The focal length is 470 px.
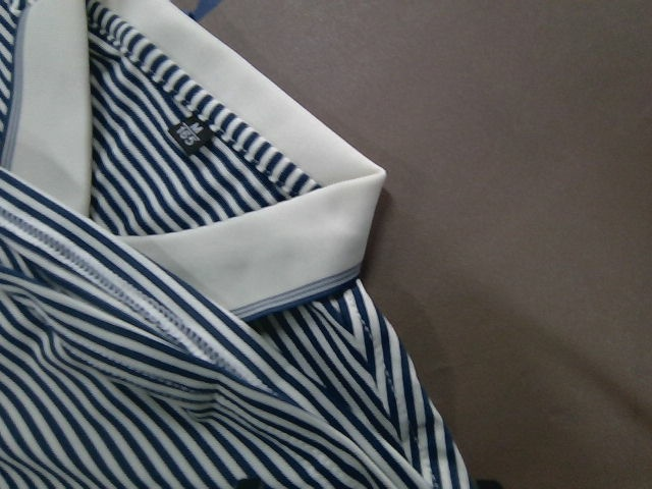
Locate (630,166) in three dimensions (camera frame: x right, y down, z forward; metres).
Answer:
(0.109, -0.028, 0.169)

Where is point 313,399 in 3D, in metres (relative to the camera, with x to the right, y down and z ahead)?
(-0.005, 0.056, 0.167)

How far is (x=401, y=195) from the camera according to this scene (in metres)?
0.181

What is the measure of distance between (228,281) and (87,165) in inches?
3.23

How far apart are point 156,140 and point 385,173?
9.7 cm

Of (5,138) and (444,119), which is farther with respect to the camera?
(5,138)

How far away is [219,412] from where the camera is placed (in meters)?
0.170

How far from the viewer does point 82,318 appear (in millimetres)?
166

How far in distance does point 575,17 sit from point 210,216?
161mm

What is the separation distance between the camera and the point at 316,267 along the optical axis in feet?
0.563

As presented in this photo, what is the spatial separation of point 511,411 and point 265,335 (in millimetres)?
91

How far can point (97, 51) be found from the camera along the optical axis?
0.679ft

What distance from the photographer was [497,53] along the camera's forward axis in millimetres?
183

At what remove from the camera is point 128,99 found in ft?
0.665

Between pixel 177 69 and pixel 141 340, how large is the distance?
113 millimetres

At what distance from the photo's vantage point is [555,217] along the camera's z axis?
171 mm

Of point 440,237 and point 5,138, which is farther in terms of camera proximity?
point 5,138

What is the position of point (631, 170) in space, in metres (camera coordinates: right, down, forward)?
(0.109, -0.026, 0.169)

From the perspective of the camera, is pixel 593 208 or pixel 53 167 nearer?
pixel 593 208

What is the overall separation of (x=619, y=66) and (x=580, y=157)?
0.038m

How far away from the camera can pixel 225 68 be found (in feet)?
0.643
